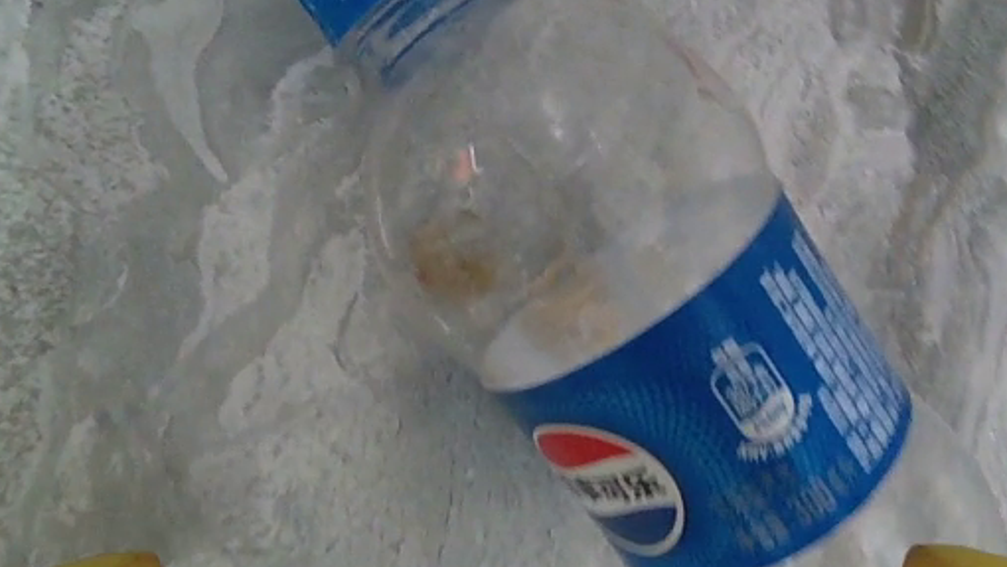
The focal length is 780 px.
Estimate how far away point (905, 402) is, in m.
0.12
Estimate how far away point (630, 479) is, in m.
0.11
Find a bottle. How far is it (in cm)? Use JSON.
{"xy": [583, 222], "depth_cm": 10.5}
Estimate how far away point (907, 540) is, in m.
0.21
